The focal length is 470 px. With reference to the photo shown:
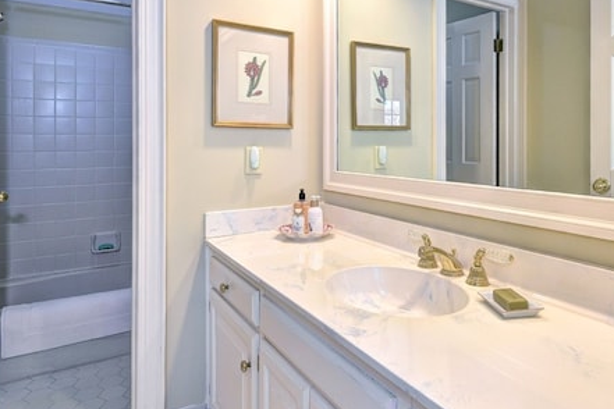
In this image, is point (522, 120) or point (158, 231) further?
point (158, 231)

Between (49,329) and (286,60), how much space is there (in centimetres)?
179

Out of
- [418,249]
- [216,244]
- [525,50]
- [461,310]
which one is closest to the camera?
[461,310]

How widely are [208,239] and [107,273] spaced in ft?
5.67

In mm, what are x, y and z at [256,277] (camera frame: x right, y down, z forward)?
(-137, 206, 1325)

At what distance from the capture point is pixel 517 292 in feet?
3.40

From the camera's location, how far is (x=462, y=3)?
143 centimetres

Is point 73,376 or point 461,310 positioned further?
point 73,376

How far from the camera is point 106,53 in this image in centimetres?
320

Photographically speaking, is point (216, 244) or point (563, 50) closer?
point (563, 50)

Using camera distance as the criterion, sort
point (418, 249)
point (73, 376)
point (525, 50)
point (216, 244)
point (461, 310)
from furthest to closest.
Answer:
point (73, 376) > point (216, 244) > point (418, 249) > point (525, 50) > point (461, 310)

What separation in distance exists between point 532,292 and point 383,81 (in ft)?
3.35

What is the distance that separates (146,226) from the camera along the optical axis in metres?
1.79

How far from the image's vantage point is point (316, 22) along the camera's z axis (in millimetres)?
2076

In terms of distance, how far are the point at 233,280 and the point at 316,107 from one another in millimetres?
896

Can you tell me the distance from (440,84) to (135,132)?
3.60 feet

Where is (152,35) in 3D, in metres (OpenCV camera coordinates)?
(-0.55, -0.60, 1.76)

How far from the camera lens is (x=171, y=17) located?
5.92 feet

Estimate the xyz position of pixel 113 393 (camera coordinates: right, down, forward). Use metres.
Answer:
(-0.91, 0.89, 2.28)

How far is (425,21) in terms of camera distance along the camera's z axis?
1587mm

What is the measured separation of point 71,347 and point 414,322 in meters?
2.22

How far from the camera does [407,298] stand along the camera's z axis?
1342 mm

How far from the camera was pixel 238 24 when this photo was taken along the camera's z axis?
192 centimetres
